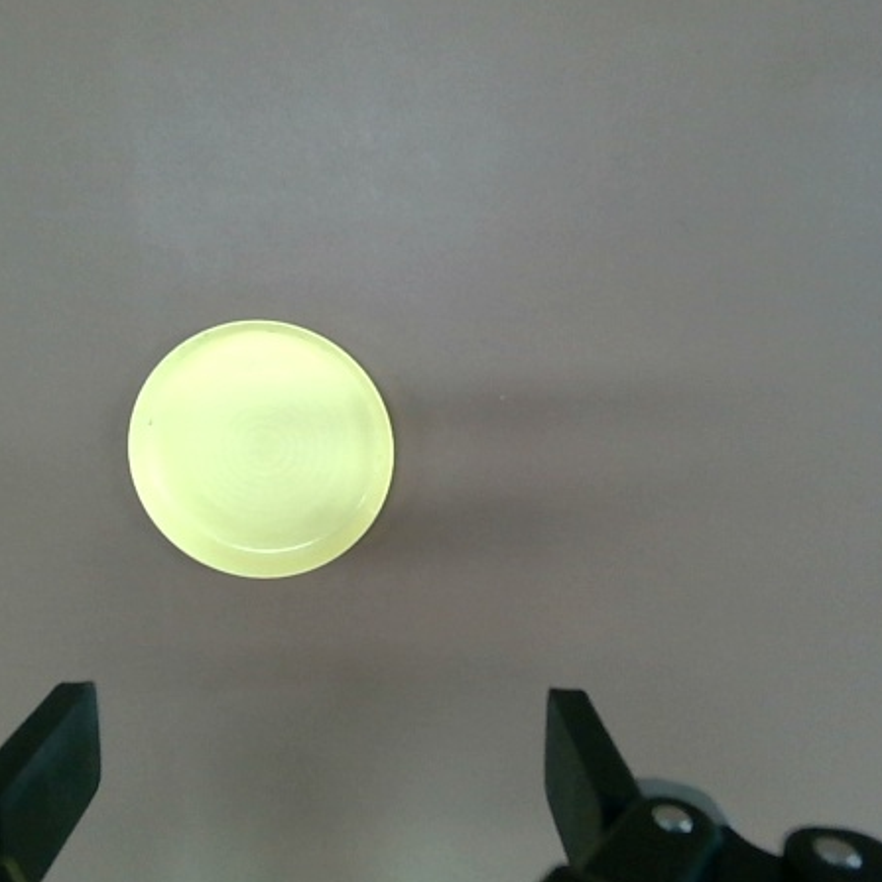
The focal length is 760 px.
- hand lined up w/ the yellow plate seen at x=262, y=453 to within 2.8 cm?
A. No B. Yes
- A. No
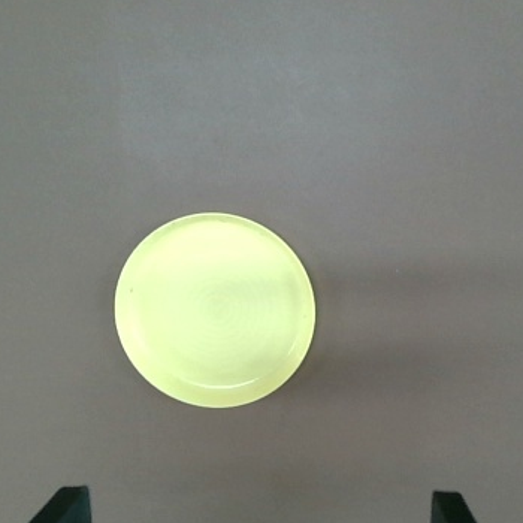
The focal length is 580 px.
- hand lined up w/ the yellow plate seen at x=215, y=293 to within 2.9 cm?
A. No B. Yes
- A. No
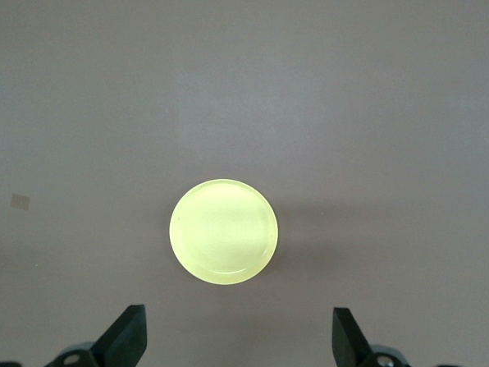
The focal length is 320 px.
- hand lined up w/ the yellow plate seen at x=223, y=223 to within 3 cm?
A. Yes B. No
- B. No
